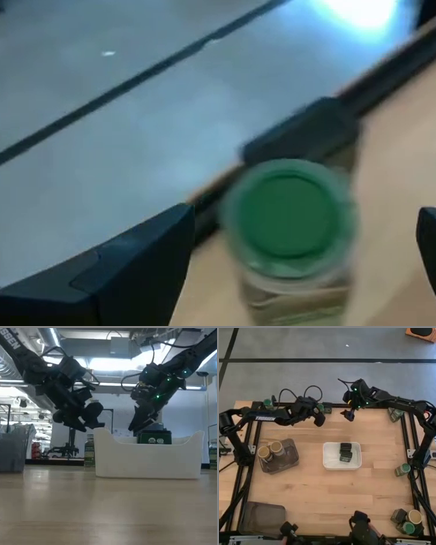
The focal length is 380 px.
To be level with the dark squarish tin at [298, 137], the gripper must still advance 2.9 inches.
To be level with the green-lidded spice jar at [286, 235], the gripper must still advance 0.3 inches.
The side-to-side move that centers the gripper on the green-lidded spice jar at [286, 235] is 0.2 inches left.
